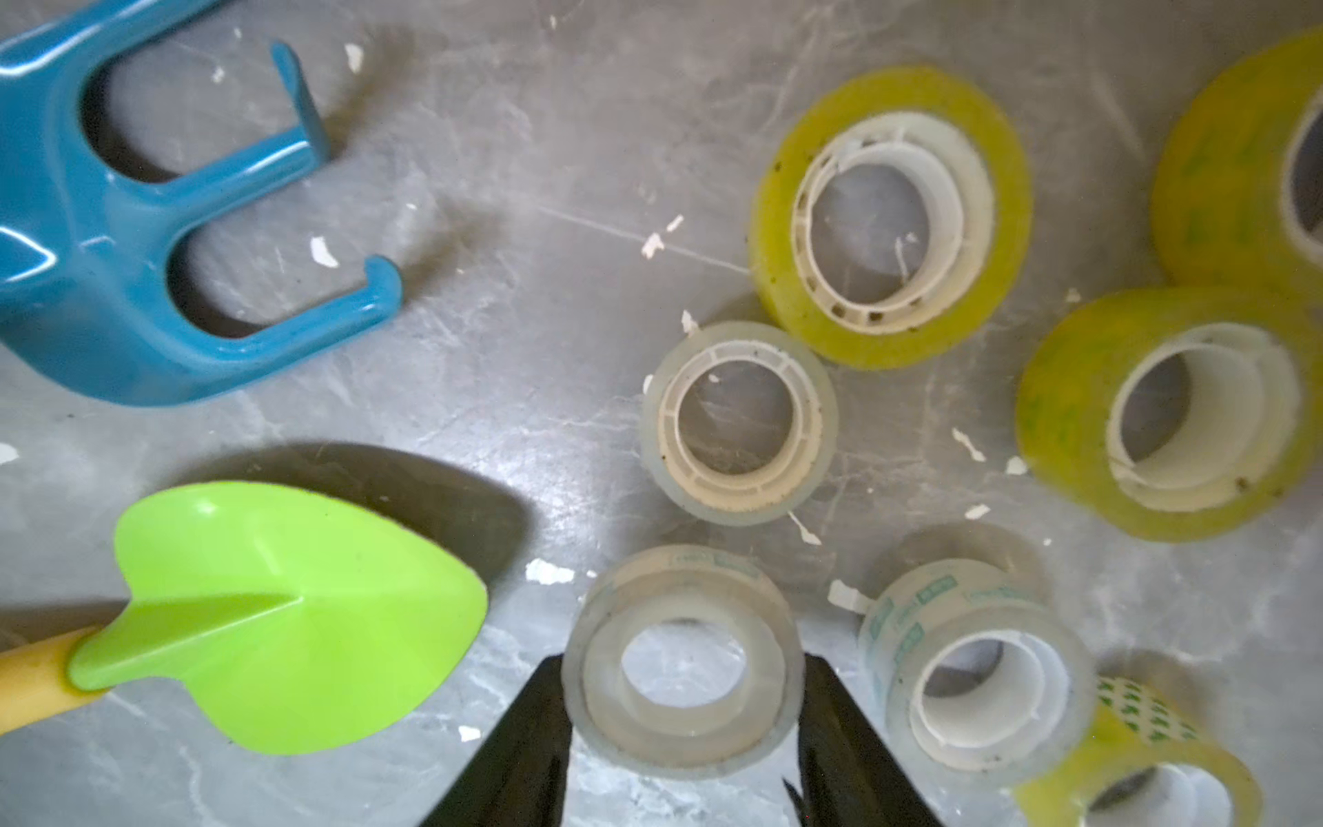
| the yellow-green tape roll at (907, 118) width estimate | 5 cm |
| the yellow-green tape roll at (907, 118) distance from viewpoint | 8 cm |
